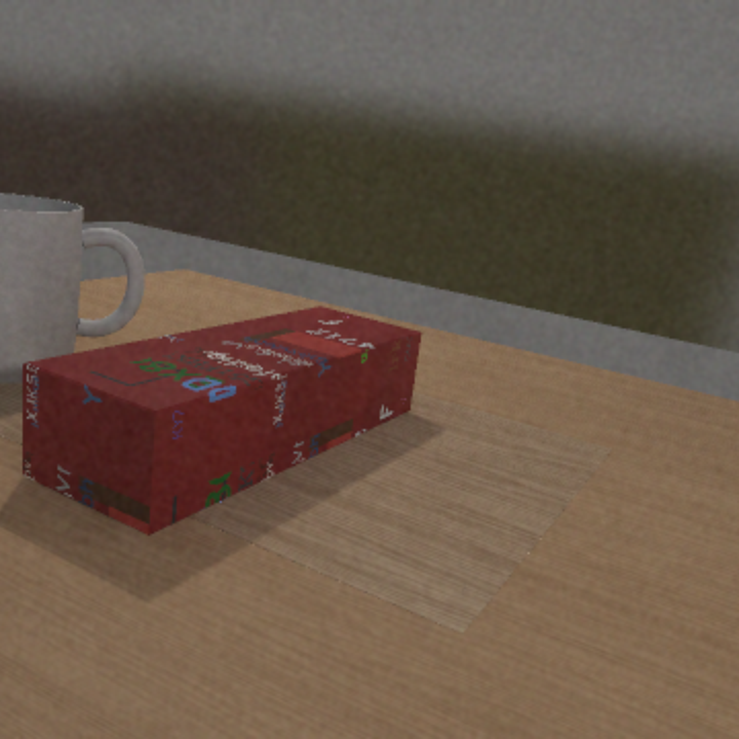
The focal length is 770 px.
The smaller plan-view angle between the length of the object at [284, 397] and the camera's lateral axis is 59 deg.
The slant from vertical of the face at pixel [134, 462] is 0 deg.
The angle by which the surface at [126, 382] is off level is 0 deg.
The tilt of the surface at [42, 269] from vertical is 1 deg.
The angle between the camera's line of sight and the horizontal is 16 deg.
